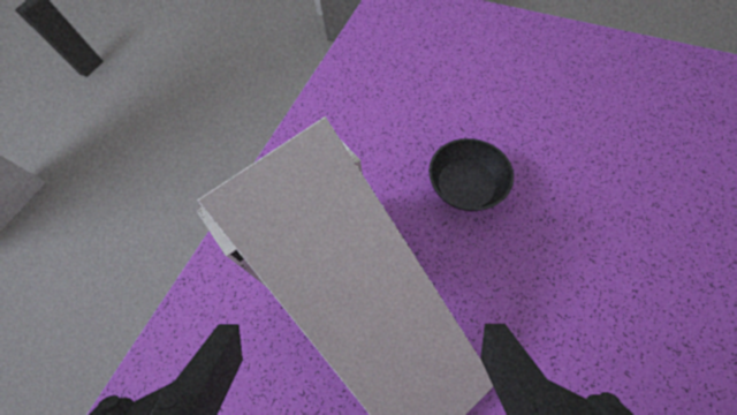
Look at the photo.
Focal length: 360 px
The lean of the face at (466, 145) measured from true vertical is 23°.
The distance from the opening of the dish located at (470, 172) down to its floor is 2.0 cm.
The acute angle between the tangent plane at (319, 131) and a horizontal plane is 38°.
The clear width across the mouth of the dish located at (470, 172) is 7.2 cm.
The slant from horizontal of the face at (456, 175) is 0°.
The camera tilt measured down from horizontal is 64°.
